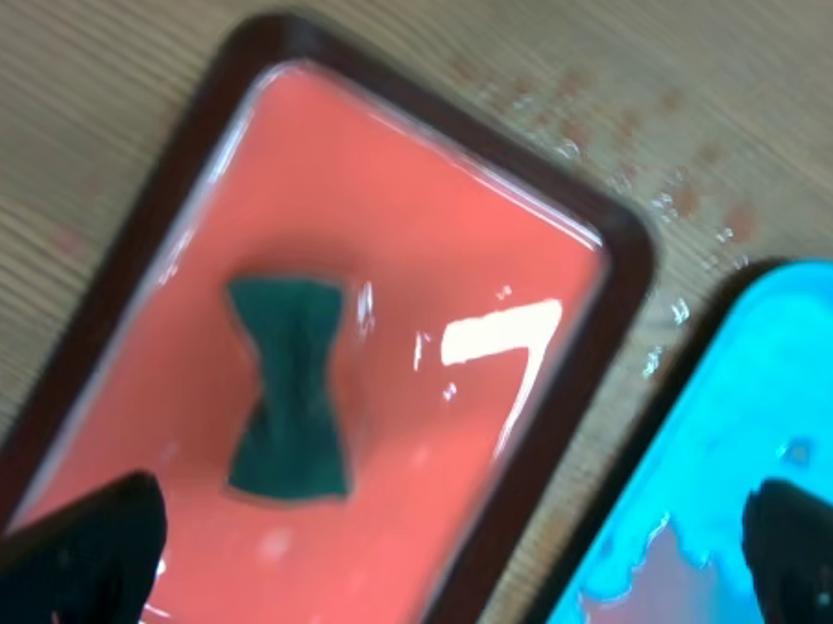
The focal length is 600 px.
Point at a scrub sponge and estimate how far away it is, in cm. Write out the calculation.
Pixel: (289, 458)
Endpoints: (287, 277), (289, 498)
Apparent size = sqrt((289 - 287)^2 + (498 - 277)^2) = 221 px
Real size: about 8.7 cm
Distance from the camera = focal length * real size / apparent size = 600 * 8.7 / 221 = 23.6 cm
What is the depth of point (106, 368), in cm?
24.3
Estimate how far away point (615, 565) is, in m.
0.287
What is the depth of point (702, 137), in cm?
28.9
